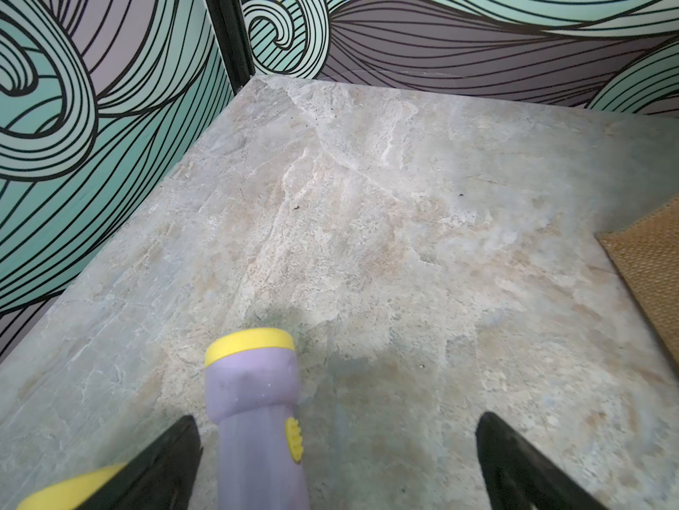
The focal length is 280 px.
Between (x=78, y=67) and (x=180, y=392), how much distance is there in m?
0.251

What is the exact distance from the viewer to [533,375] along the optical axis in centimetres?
16.1

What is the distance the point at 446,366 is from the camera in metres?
0.165

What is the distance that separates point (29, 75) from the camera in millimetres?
198

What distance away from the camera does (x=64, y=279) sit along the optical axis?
0.236 m

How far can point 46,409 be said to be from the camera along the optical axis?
16.3cm

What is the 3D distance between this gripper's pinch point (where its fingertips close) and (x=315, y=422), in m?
0.066

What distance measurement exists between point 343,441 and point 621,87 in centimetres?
44.8

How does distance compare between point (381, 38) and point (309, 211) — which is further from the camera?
point (381, 38)

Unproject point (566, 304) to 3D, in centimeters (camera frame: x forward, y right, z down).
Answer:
(18.4, 14.6, 3.0)

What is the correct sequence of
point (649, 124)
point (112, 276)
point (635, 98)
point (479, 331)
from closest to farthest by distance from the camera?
point (479, 331)
point (112, 276)
point (649, 124)
point (635, 98)

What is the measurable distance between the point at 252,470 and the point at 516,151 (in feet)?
1.016

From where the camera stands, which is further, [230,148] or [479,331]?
[230,148]

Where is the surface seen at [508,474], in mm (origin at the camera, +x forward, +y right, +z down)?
(76, 45, 55)

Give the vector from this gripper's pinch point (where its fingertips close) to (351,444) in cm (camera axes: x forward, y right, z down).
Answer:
(5.1, 0.7, 3.9)

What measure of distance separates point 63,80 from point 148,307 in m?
0.179

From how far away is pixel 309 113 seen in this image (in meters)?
0.327

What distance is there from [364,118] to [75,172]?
271 millimetres

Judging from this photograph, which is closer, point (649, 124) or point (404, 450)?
point (404, 450)

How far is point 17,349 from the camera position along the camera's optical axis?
0.608ft

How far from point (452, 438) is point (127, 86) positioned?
1.207 feet

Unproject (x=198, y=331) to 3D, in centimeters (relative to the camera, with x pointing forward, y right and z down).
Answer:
(18.6, -9.3, 4.7)

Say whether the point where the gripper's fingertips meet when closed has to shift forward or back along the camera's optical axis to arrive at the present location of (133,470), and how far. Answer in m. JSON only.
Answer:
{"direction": "back", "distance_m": 0.027}

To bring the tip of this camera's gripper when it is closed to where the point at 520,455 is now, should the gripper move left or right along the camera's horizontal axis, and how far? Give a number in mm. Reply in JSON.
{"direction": "right", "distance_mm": 47}

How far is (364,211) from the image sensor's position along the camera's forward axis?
0.238 m

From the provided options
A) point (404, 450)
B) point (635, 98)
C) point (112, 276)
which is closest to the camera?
point (404, 450)

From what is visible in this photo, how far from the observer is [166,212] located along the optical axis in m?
0.250
